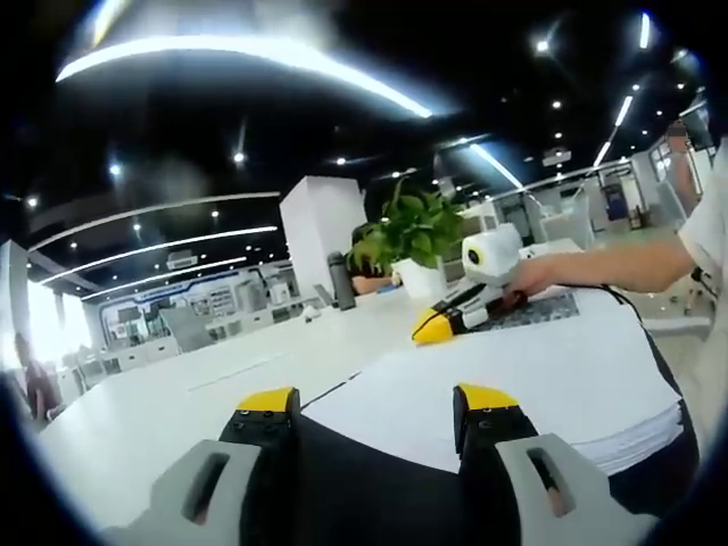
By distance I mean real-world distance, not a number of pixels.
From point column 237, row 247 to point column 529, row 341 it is 6137 millimetres.
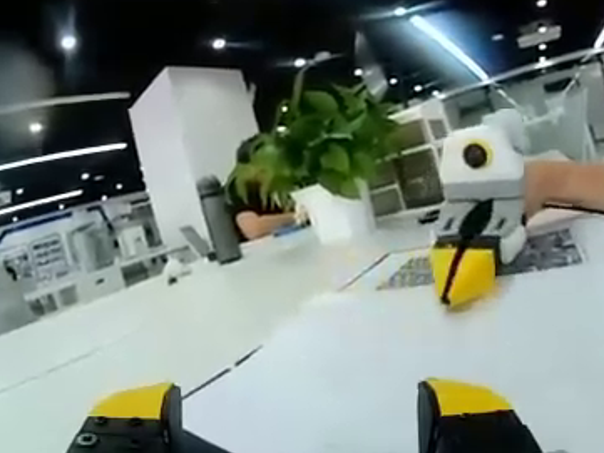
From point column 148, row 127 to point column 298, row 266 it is 3852 millimetres.
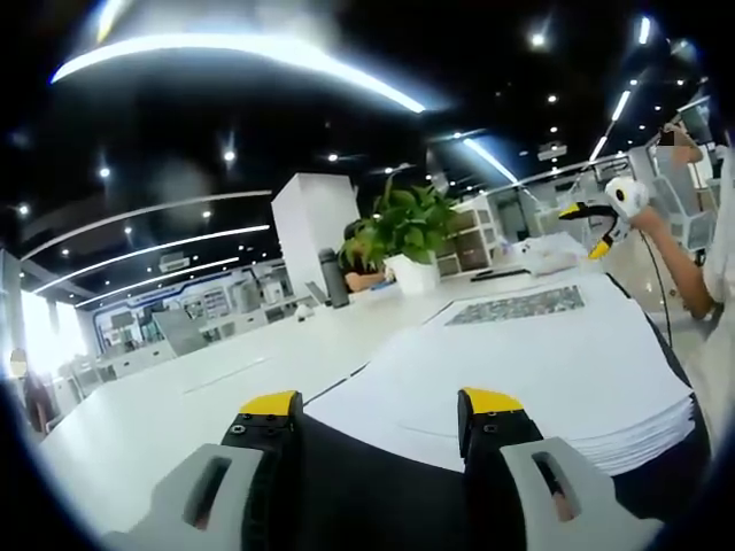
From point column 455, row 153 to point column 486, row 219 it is 4296 millimetres.
